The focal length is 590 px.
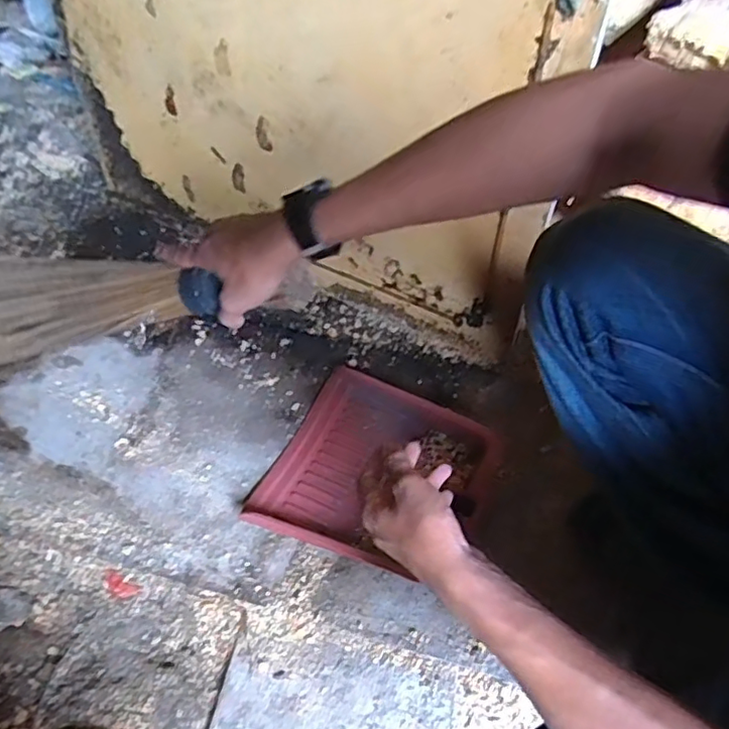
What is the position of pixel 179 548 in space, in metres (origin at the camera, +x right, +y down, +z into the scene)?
(-0.242, 0.246, 0.745)

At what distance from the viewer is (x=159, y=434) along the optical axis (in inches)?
33.86

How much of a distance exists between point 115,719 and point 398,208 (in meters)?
0.62

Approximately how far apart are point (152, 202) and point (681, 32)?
0.84 metres

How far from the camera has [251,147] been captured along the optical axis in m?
0.90

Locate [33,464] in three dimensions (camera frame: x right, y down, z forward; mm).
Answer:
(-472, 152, 845)

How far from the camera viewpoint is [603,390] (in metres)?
0.46

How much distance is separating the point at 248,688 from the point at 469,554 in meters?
0.43

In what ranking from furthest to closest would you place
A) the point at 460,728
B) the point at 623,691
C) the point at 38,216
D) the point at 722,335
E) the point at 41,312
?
the point at 38,216
the point at 41,312
the point at 460,728
the point at 722,335
the point at 623,691

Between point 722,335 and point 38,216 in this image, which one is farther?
point 38,216

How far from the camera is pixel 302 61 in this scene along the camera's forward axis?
2.523 ft

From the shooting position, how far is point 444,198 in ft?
1.40

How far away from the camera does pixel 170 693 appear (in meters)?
0.63

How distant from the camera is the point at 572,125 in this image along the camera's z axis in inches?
14.55

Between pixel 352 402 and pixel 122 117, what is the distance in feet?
1.93

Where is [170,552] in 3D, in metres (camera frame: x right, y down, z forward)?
(-0.253, 0.251, 0.743)

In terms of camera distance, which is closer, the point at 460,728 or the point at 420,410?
the point at 460,728

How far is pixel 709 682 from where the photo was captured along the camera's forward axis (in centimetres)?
53.9

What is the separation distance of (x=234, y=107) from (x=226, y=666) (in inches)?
28.95

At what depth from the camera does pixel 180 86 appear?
92.3cm

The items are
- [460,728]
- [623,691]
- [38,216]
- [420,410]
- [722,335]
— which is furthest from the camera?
[38,216]

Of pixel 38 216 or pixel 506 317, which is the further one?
pixel 38 216

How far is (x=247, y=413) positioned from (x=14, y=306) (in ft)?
1.02
